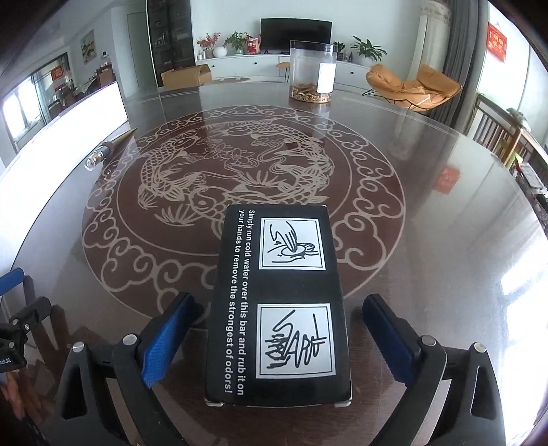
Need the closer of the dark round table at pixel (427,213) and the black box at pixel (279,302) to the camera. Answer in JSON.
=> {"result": "black box"}
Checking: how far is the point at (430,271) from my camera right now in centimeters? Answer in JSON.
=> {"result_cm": 12.7}
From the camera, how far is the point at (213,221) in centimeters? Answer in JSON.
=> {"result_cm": 15.2}
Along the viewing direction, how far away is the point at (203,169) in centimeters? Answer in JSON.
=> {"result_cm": 19.1}
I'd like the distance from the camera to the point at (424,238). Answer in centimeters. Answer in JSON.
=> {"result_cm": 14.5}
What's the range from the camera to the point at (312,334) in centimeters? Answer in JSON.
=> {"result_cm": 7.5}
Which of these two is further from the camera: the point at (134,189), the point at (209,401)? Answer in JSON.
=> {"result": "point at (134,189)"}
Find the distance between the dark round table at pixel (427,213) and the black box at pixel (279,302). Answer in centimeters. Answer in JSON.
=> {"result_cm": 17.0}
